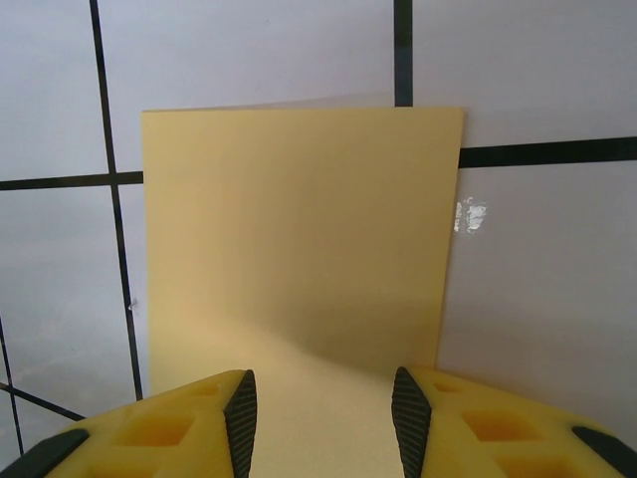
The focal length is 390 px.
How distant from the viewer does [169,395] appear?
2.98 inches

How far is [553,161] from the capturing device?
0.07 meters

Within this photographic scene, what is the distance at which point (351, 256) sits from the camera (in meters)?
0.10

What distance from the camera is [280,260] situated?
4.12 inches

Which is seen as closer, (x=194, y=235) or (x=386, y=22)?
(x=386, y=22)

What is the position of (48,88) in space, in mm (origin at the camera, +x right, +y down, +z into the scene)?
(-98, -56, 141)

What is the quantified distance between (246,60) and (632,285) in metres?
0.10

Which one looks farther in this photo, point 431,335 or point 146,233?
point 146,233

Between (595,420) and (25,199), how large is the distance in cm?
20.1

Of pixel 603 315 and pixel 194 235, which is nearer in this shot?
pixel 603 315

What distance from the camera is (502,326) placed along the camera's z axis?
0.08 m

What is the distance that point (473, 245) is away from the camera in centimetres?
8.1

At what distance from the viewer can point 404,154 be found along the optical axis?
8.5 cm

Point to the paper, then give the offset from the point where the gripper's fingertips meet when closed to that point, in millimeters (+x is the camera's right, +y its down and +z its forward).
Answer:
(299, 229), offset (-7, -38, 7)

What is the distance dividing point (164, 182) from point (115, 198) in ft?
0.08

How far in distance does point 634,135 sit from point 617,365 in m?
0.04

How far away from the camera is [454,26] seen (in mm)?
76

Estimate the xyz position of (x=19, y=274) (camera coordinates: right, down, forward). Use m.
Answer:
(-0.132, 0.014, 0.172)
